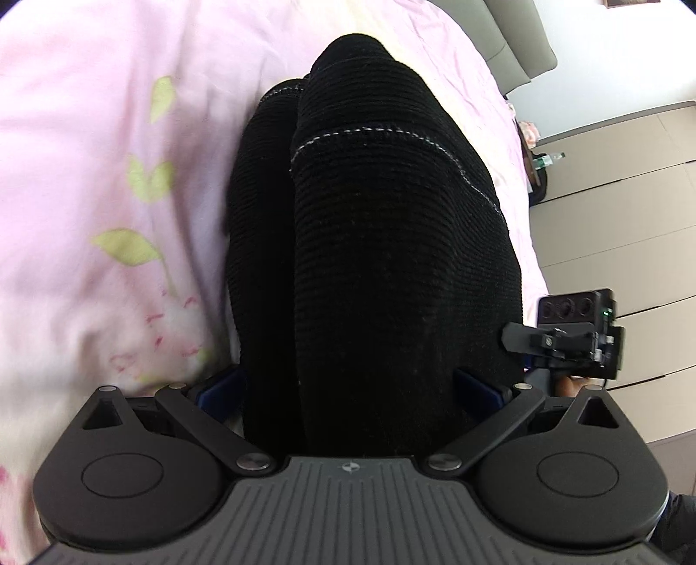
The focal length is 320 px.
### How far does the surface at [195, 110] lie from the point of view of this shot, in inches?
Its depth is about 4.5 inches.

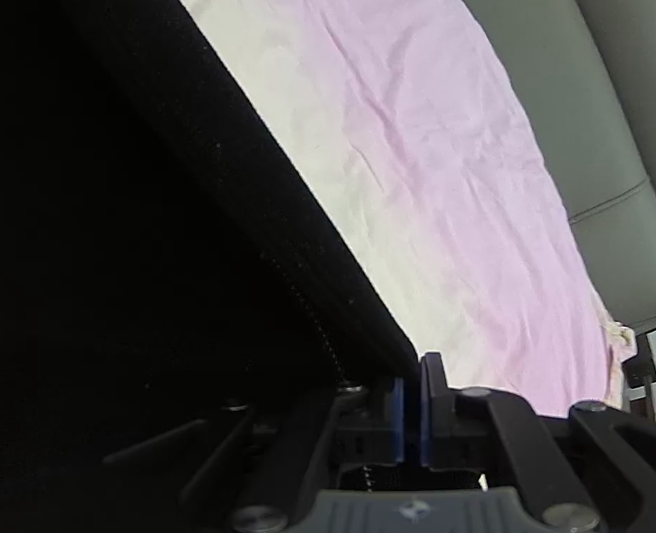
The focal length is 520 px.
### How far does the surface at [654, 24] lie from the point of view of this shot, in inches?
Its depth is about 29.6 inches.

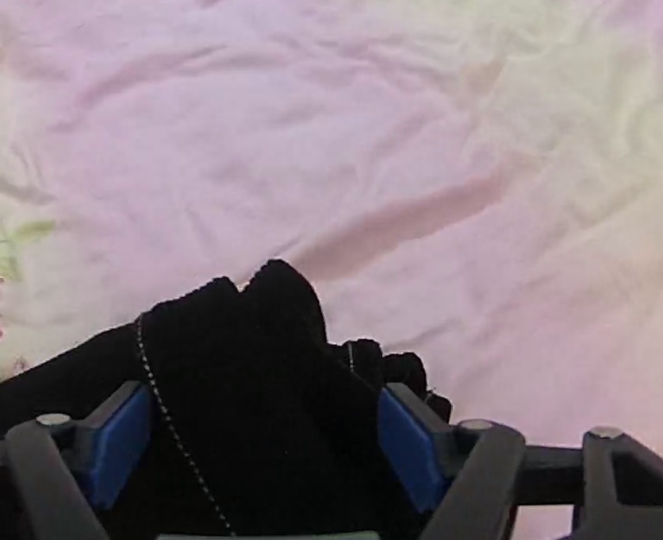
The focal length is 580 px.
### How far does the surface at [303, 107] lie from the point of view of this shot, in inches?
Its depth is about 13.7 inches.

